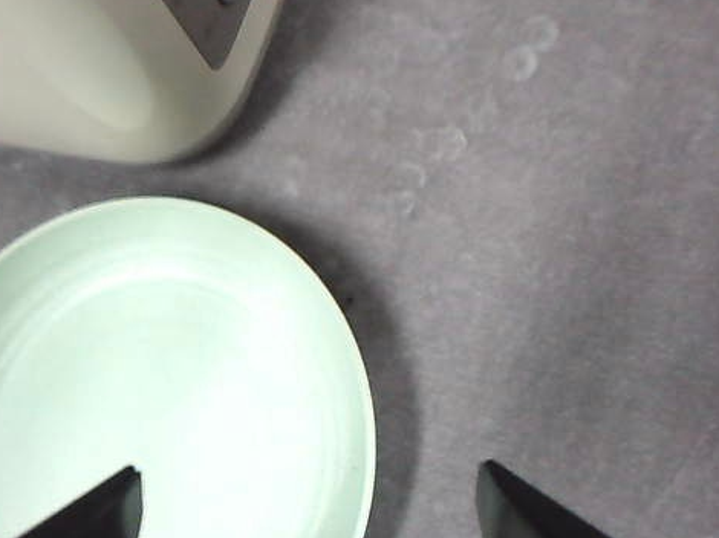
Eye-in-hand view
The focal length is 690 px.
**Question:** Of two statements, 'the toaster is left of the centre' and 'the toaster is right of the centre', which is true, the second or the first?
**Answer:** the first

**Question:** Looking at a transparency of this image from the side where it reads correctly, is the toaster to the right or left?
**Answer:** left

